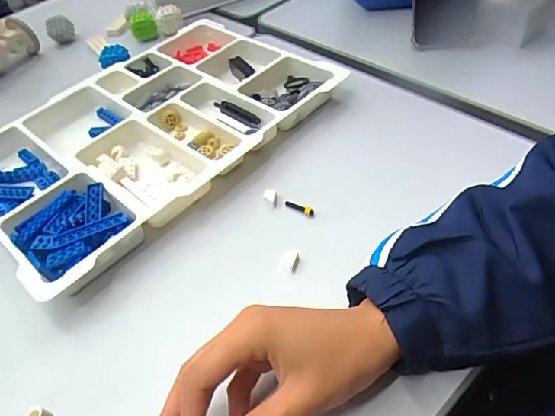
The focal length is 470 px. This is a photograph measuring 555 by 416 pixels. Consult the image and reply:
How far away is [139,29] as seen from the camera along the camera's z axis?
2.311ft

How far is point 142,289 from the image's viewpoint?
40.1cm

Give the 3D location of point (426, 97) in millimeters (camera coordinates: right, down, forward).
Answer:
(165, -123, 507)

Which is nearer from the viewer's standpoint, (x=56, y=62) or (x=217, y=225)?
(x=217, y=225)

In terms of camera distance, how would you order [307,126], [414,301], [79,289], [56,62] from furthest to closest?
[56,62], [307,126], [79,289], [414,301]

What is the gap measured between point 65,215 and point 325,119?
27.9cm

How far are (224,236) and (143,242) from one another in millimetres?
73

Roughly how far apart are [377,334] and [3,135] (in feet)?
1.548

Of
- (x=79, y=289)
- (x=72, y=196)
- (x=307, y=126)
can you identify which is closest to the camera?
(x=79, y=289)

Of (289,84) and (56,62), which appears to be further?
(56,62)

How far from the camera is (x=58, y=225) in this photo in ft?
1.419

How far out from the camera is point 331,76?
1.720 feet

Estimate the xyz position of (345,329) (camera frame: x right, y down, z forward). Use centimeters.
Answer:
(4.0, 7.2, 27.3)

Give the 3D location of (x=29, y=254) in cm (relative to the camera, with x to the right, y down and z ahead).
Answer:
(-21.2, 3.9, 40.9)

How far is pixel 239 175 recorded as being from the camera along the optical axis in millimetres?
473

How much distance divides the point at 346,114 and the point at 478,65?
0.177 meters

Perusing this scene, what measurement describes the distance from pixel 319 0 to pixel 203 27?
0.240 metres

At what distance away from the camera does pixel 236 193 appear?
46.2 centimetres

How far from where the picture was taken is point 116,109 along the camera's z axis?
1.833 feet

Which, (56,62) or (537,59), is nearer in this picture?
(537,59)

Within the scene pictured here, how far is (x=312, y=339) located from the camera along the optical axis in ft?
0.876

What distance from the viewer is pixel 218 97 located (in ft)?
1.768

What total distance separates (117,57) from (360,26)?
41.6 centimetres
